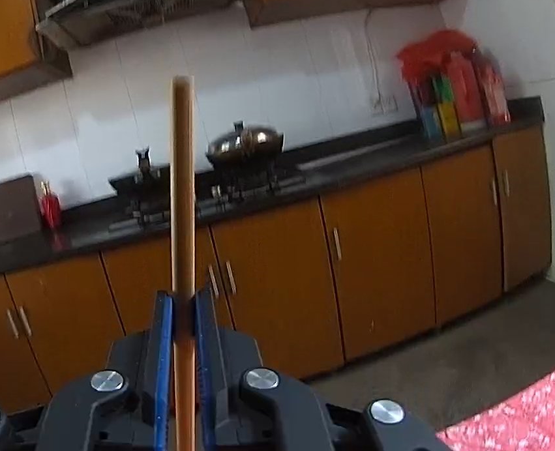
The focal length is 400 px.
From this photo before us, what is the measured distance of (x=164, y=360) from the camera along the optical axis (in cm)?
8.3

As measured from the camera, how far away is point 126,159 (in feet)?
5.750

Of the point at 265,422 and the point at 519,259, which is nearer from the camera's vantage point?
the point at 265,422

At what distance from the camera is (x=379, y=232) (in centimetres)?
143.4

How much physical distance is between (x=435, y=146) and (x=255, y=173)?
728 millimetres

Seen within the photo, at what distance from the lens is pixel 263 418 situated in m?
0.073

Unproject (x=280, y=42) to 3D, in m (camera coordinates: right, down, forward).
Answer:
(0.043, -0.876, 1.808)

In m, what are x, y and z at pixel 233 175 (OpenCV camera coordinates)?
(-0.170, -0.193, 1.547)

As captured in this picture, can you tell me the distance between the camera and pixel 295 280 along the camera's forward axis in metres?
1.402

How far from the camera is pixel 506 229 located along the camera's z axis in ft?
5.112

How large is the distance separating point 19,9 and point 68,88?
0.496 m

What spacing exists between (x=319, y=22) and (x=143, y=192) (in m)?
1.211

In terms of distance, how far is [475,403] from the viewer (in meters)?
1.155

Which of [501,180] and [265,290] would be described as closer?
[265,290]

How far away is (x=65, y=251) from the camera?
122.7 centimetres

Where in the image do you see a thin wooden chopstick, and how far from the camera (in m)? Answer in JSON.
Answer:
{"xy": [183, 201], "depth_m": 0.107}

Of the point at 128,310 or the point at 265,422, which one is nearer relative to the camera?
the point at 265,422

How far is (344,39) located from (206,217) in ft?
3.984
